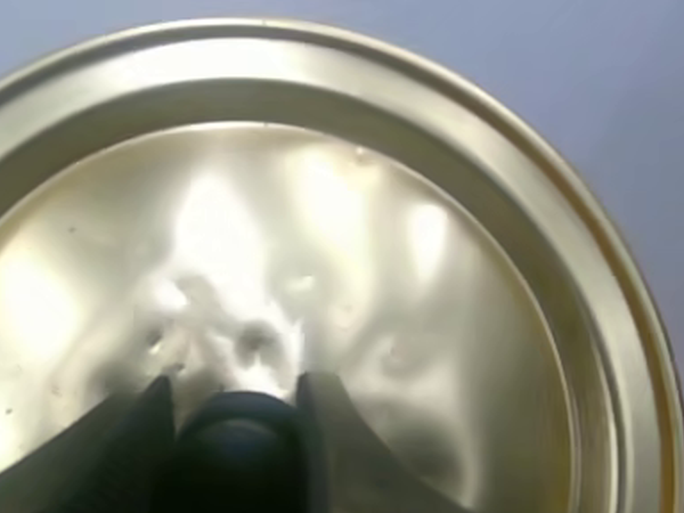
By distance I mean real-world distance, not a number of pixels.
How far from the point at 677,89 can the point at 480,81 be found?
0.130 metres

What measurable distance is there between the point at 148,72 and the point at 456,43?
0.705 feet

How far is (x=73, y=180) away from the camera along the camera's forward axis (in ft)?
0.504

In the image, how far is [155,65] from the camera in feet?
0.495

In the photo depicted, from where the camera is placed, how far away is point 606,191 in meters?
0.404

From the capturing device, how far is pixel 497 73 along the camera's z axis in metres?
0.348

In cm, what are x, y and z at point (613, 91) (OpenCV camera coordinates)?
(14.7, -8.9, 37.8)

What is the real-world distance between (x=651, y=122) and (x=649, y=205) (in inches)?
2.10

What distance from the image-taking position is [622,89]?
1.246 ft

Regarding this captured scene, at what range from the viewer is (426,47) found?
32.7 cm

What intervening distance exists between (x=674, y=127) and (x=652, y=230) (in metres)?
0.065

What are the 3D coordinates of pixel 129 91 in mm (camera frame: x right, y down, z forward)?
(-47, -36, 150)

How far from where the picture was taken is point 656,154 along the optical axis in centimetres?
40.7

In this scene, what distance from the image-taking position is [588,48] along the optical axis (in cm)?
36.1
